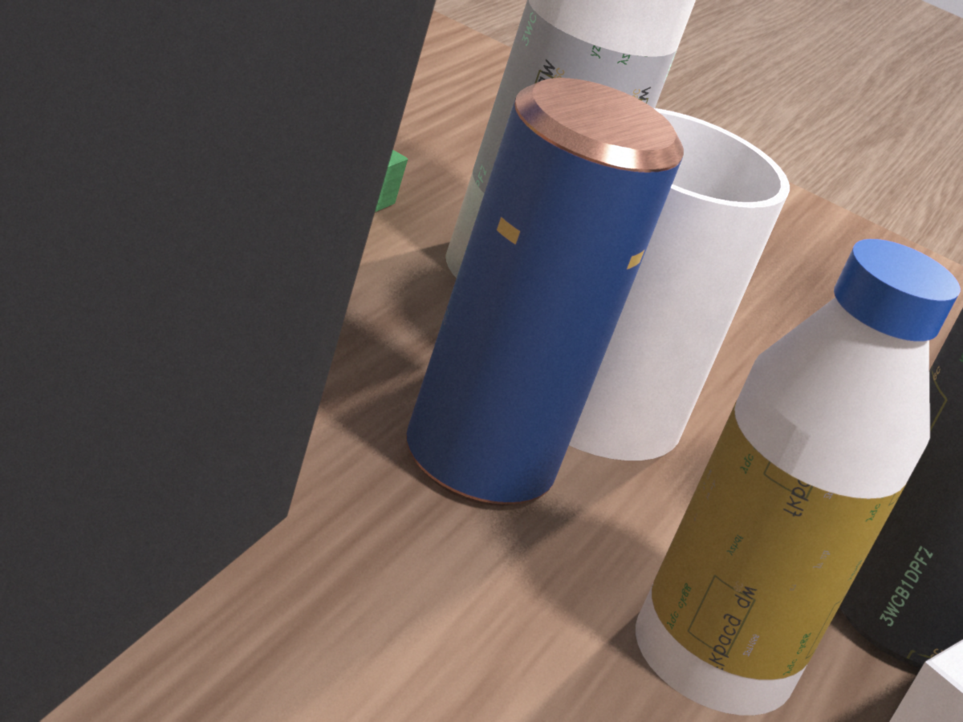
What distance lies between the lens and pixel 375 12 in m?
0.264

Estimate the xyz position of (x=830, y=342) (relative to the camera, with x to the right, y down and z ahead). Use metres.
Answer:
(0.093, -0.005, 0.421)

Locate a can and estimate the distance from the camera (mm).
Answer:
(541,288), 473 mm

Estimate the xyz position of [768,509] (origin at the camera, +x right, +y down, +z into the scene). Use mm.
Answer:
(79, 41, 435)

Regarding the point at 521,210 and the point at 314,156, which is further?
the point at 521,210

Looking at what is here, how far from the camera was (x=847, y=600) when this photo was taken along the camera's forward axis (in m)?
0.518

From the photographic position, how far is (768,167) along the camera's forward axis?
0.554 metres

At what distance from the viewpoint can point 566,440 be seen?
51.7 centimetres

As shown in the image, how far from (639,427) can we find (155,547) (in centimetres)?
29.5

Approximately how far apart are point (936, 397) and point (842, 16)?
4120 millimetres

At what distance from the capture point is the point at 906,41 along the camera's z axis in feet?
14.350

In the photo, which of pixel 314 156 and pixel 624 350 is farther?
pixel 624 350

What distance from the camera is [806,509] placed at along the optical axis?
0.430 m

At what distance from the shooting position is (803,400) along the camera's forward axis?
0.422m

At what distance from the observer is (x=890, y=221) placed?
3239 mm

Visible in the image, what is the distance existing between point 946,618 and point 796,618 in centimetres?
7.3

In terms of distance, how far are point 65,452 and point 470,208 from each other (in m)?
0.403

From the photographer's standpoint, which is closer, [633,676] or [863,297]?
[863,297]
